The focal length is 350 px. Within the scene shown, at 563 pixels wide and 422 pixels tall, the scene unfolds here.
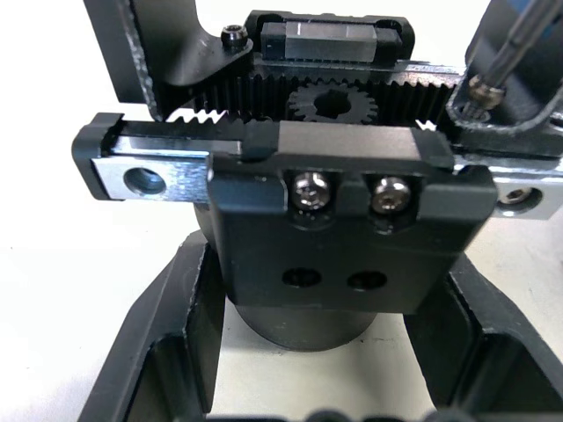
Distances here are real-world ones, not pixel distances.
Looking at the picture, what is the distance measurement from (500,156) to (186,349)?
0.200ft

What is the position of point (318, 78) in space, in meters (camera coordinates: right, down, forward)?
(0.007, -0.025, 0.064)

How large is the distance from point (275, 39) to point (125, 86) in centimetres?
2.9

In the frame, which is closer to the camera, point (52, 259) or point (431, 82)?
point (431, 82)

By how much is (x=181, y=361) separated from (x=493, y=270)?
0.327ft

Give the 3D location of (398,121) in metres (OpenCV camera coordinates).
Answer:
(0.023, -0.018, 0.068)

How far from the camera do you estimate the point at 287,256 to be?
5.4 cm

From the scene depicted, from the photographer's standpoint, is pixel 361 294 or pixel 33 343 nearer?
pixel 361 294

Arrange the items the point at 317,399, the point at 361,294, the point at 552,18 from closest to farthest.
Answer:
the point at 552,18, the point at 361,294, the point at 317,399

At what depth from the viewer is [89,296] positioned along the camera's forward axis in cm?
9.8

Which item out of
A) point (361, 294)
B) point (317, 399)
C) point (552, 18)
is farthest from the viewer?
point (317, 399)

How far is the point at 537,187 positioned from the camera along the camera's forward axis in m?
0.06

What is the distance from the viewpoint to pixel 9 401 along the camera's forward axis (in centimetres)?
8.2

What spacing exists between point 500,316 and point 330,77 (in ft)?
0.17

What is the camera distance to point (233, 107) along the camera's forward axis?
0.217 ft

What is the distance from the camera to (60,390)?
0.08 meters

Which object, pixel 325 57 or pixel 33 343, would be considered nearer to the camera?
pixel 325 57

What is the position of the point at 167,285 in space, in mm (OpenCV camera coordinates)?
(-21, 14, 64)

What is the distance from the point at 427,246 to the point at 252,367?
0.196 ft

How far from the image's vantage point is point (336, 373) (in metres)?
0.09

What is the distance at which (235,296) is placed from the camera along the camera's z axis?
0.06 metres

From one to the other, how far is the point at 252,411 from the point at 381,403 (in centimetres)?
3.2

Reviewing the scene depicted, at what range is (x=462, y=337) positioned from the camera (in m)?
0.06
